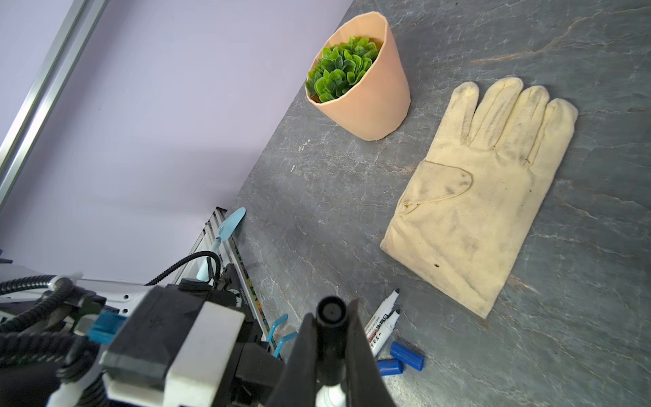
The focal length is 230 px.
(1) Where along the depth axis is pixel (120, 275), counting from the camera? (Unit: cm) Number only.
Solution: 63.5
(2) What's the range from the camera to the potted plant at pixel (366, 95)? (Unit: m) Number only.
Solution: 0.289
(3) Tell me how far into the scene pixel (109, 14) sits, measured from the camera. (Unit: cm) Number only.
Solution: 41.6
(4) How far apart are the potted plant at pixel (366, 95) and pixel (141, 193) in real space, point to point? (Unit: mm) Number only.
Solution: 599
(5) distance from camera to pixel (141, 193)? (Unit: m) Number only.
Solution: 0.569
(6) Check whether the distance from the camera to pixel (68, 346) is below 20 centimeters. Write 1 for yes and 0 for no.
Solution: 1
